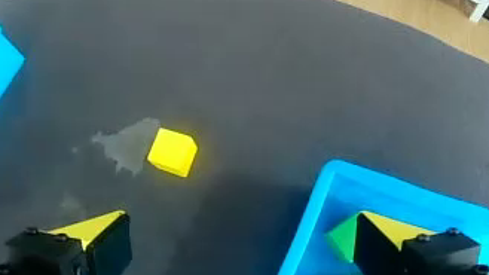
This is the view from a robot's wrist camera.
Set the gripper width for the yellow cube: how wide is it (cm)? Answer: 3.5
